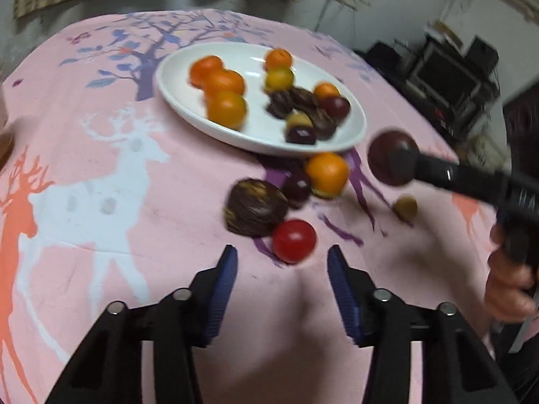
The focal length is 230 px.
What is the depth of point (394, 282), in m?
0.167
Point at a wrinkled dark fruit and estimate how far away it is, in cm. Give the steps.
Pixel: (256, 206)
Edge pixels: (227, 198), (283, 220)
Span in pixels = √((283 - 227)² + (220 - 198)²) = 60 px
Physical span ≈ 4.0 cm
Distance from the camera = focal length · physical span / span in pixels = 230 · 4.0 / 60 = 15.3 cm
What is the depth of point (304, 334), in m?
0.124
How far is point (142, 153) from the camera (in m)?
0.167
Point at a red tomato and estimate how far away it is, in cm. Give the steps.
Pixel: (295, 240)
Edge pixels: (279, 258), (308, 223)
Span in pixels = √((308 - 279)² + (258 - 223)²) = 45 px
Physical span ≈ 2.9 cm
Distance from the camera = focal length · physical span / span in pixels = 230 · 2.9 / 45 = 14.8 cm
